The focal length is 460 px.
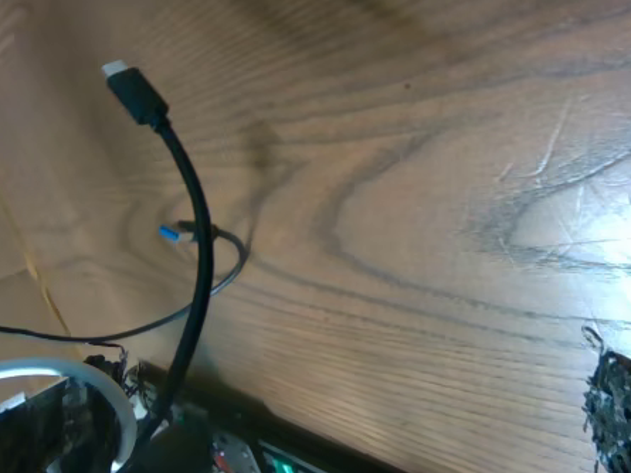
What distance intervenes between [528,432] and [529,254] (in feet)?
0.295

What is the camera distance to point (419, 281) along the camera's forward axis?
0.210 metres

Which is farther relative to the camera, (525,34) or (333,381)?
(333,381)

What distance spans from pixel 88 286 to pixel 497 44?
635 mm

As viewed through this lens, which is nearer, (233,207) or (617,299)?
(617,299)

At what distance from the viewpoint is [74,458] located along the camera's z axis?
3.19 inches

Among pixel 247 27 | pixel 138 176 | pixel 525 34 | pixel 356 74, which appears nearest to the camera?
pixel 525 34

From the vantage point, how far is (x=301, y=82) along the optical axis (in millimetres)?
214

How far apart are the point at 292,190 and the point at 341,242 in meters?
0.039

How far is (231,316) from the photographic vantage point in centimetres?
36.7

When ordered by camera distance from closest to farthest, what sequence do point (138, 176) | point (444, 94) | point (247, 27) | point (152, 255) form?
point (444, 94) < point (247, 27) < point (138, 176) < point (152, 255)

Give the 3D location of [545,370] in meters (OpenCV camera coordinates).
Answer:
(0.093, 0.054, 0.180)

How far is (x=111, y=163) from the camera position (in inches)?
16.33

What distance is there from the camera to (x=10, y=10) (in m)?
0.442

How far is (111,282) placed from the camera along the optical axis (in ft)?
1.845

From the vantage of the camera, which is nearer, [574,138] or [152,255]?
[574,138]

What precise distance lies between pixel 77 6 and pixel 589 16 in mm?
350

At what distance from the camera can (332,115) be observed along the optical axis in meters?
0.208

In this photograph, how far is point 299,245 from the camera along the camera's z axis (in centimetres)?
26.6

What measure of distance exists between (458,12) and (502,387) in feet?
0.509

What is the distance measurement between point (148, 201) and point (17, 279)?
0.613 metres

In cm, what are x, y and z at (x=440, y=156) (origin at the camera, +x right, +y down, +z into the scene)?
(4.9, -3.1, 17.6)

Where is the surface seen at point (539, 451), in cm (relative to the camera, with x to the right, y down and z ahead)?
(10.0, 9.6, 19.9)
